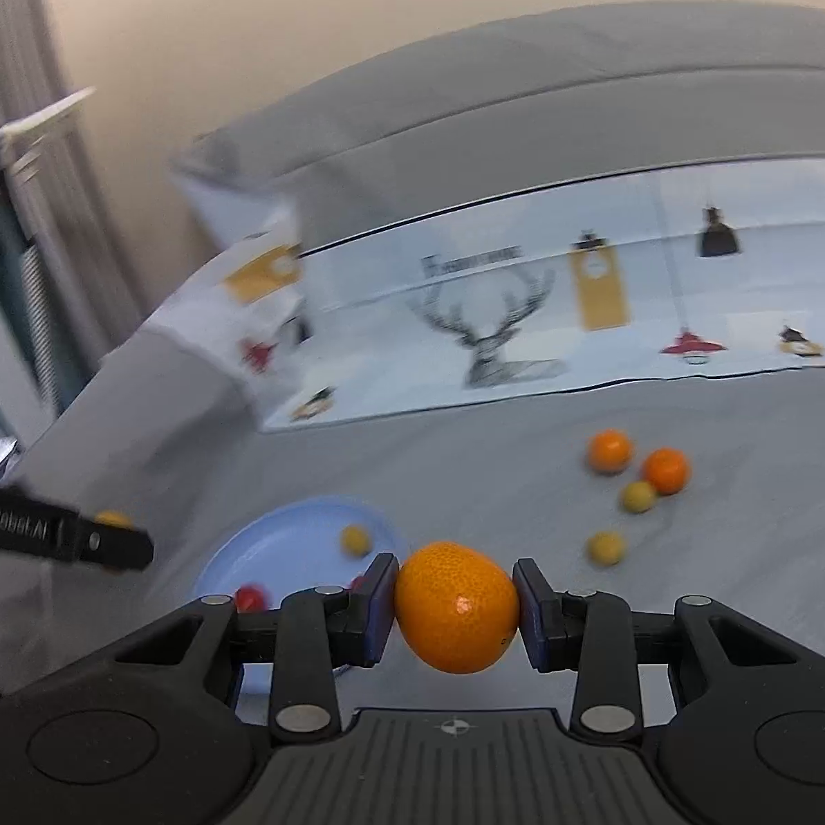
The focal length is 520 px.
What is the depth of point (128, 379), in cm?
49.5
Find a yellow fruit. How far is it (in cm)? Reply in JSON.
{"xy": [606, 545], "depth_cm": 35.7}
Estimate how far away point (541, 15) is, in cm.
48.0
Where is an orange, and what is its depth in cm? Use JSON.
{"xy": [456, 604], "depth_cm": 11.5}
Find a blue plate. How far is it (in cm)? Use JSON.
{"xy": [287, 551], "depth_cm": 44.1}
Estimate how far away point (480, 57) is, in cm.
51.5
